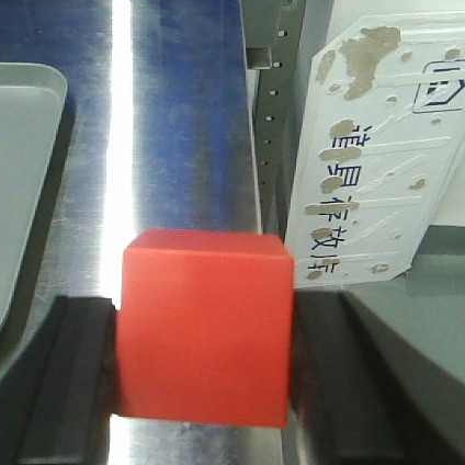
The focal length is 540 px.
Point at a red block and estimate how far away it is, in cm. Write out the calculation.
Pixel: (205, 319)
Opposite edges: (118, 322), (290, 331)
Size in the image = sqrt((290 - 118)**2 + (331 - 322)**2) = 172 px
True size ~ 3.3 cm
Depth = focal length * true size / size in the image = 540 * 3.3 / 172 = 10.4 cm
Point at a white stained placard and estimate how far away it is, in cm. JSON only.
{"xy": [403, 86], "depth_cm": 85.5}
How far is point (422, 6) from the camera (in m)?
0.778
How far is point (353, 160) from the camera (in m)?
0.957
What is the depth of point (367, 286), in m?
1.234
